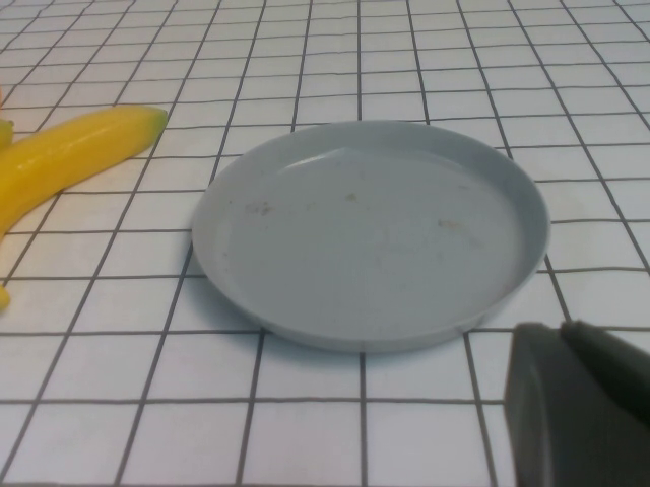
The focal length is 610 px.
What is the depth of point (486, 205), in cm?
35.4
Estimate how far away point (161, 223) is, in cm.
36.6
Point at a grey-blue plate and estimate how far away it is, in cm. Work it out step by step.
Position in the image: (371, 228)
Endpoints: (192, 236), (548, 236)
Apparent size = 548 - 192 = 356 px
Real size ≈ 18.3 cm
Depth = focal length × real size / apparent size = 610 × 18.3 / 356 = 31.4 cm
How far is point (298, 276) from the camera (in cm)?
32.1
